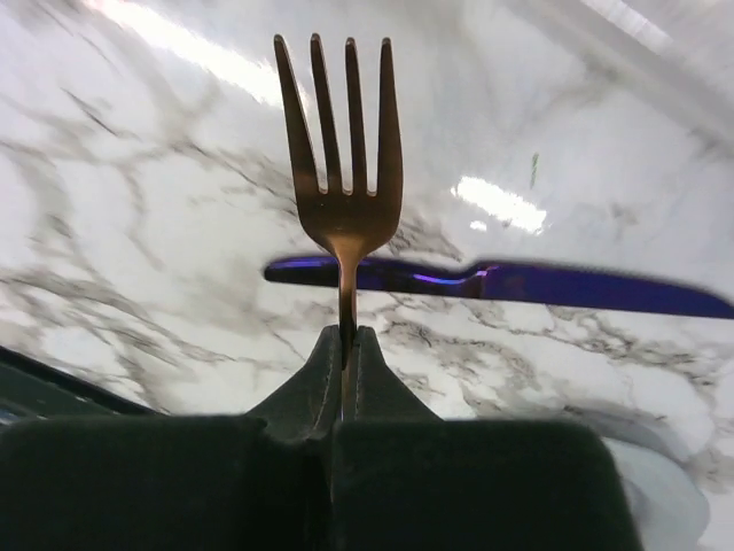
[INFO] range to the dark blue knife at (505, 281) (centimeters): 20
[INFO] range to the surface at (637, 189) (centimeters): 17
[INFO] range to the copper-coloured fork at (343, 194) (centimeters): 11
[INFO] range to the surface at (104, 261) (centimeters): 24
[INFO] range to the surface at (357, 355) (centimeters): 12
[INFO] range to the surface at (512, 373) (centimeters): 23
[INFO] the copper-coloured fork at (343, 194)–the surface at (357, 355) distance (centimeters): 4
